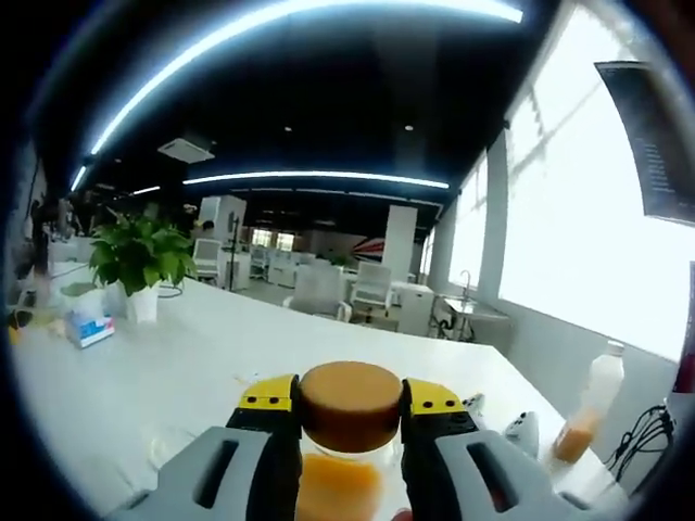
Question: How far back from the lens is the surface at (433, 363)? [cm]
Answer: approximately 62.8 cm

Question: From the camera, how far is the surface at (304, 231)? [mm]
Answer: approximately 4840 mm

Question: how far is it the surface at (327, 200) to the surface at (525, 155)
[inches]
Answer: approximately 160.3 in

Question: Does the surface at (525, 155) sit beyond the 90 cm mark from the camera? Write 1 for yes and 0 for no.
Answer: 1

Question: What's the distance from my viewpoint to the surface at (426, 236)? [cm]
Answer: approximately 498.4 cm

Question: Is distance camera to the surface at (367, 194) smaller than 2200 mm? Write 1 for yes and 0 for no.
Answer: 0

